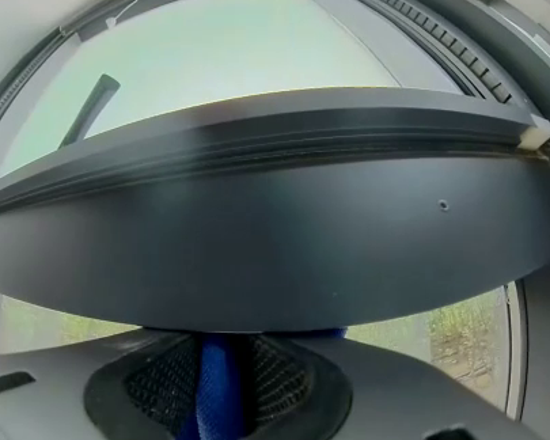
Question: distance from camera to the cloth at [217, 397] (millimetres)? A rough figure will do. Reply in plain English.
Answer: It's 70 mm away.

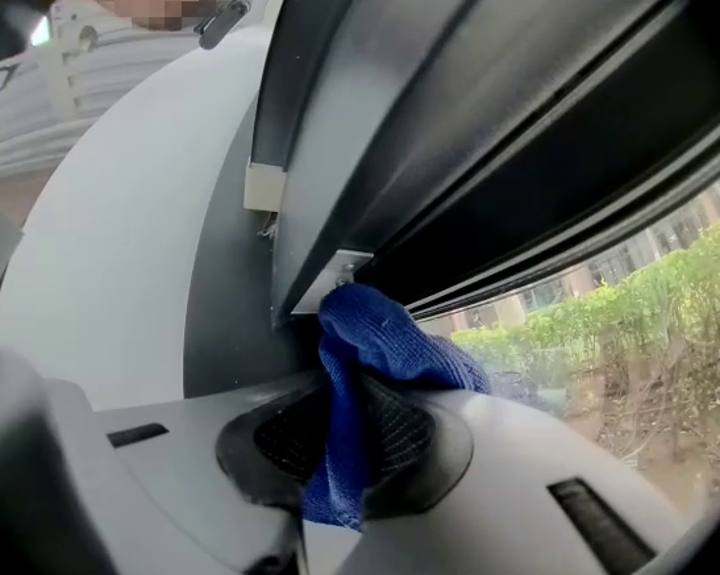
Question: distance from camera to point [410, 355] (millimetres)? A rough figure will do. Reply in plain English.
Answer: It's 66 mm away.

